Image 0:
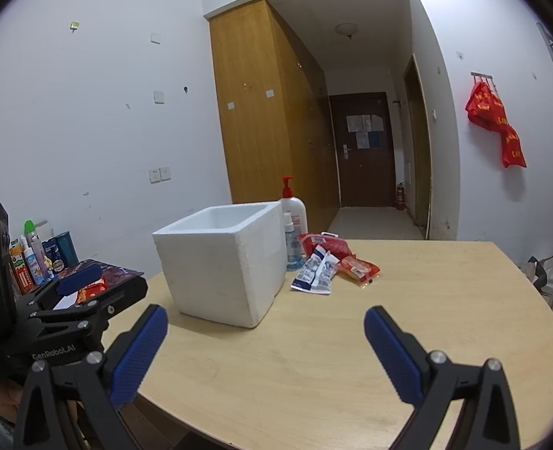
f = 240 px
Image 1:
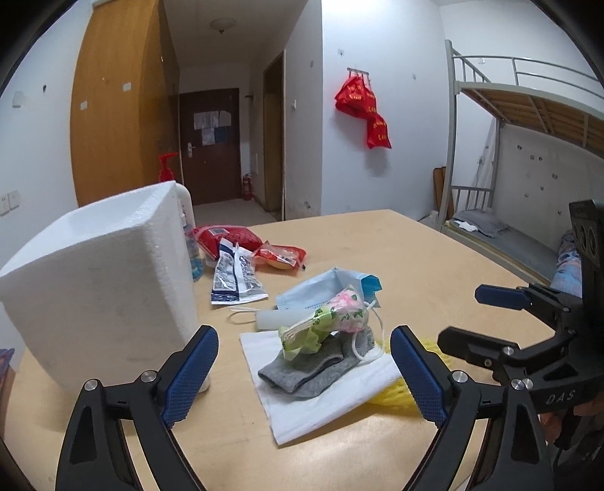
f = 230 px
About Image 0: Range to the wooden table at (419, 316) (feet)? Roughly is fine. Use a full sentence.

From the lens, the wooden table at (419, 316) is about 1 ft away.

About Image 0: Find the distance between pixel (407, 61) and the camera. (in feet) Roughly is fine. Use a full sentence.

From where the picture was taken, pixel (407, 61) is about 6 ft away.

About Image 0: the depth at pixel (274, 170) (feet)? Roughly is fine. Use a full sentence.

The range from the camera to pixel (274, 170) is 6 ft.

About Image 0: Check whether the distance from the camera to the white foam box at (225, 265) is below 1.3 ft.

Yes

